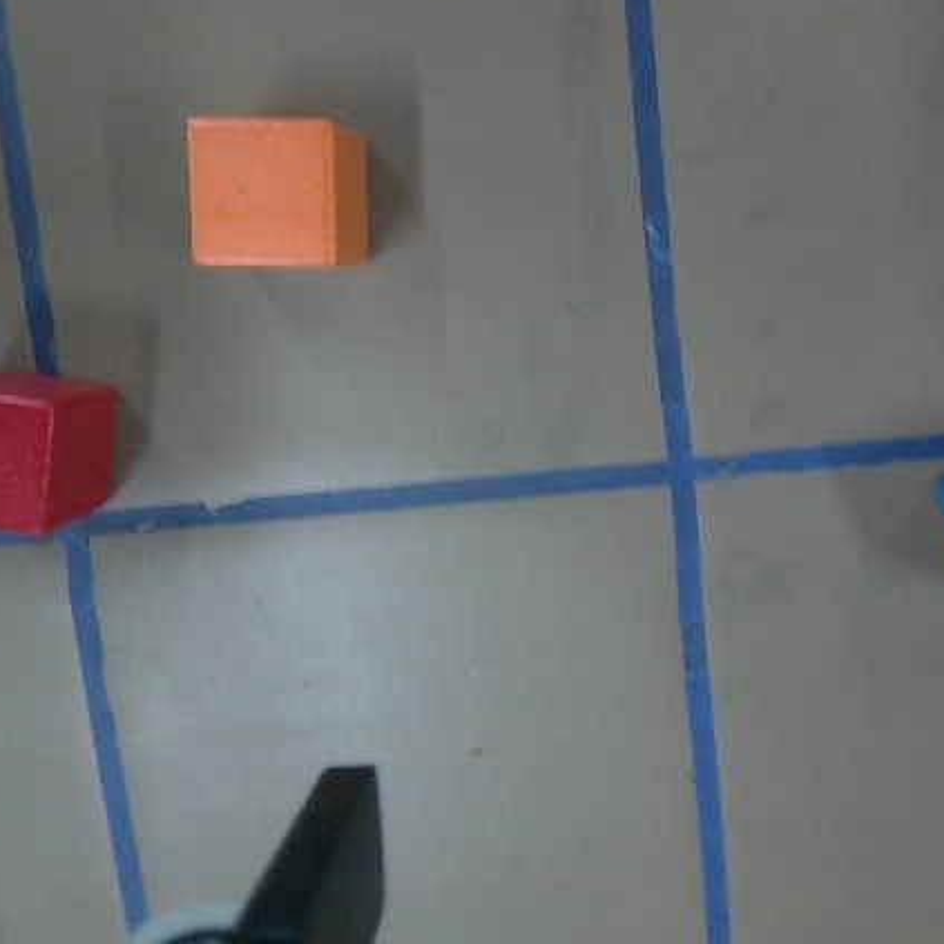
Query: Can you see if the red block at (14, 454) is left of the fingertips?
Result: yep
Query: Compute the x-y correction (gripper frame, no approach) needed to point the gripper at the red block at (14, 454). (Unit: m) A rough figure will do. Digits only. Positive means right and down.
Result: [-0.22, -0.02]
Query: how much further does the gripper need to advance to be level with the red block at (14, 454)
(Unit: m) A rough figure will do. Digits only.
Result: 0.20
